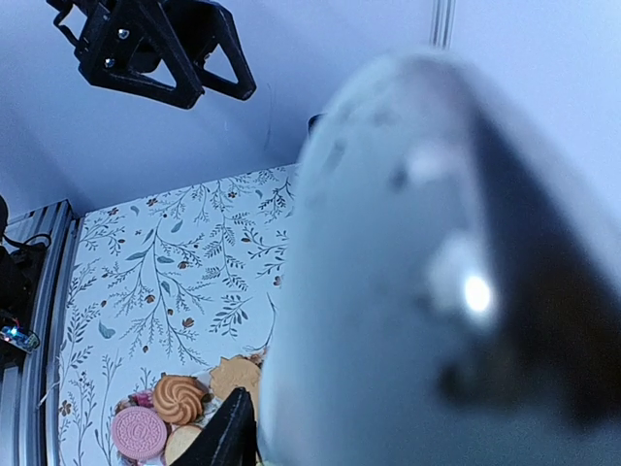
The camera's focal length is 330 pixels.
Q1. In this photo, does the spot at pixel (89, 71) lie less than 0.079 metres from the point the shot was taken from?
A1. no

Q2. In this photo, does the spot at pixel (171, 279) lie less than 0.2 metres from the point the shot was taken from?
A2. no

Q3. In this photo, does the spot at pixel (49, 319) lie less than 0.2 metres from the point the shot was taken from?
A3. no

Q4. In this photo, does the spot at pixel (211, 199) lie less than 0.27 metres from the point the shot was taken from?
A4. no

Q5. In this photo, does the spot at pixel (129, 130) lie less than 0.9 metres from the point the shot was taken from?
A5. yes

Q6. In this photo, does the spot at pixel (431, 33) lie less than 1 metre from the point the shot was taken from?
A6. yes

